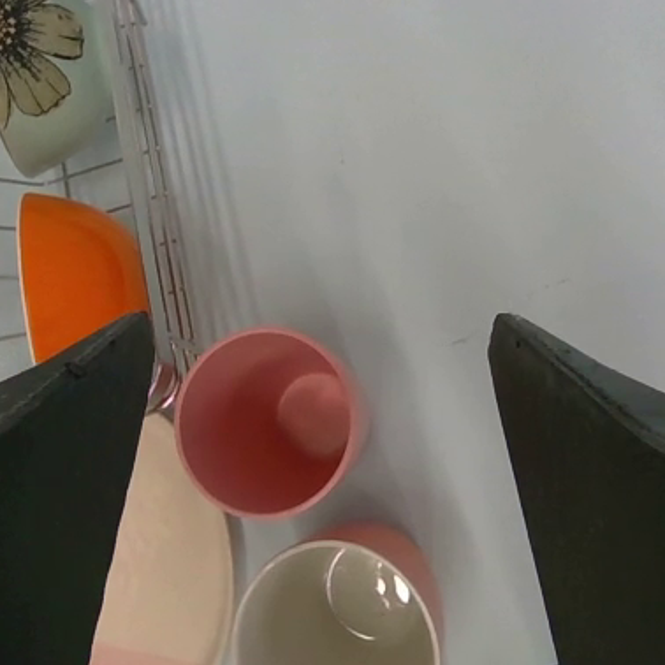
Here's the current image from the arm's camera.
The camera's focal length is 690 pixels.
Operator: Which way should the camera turn, right or left, for the painted flower at pixel (18, 29) to still be visible after whatever is at the centre of the current view has left the frame?
Robot: Left.
Operator: Viewing this photo upside down, on which side of the painted flower at pixel (18, 29) does the pink cup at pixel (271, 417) appear: right or left?
Robot: Left.
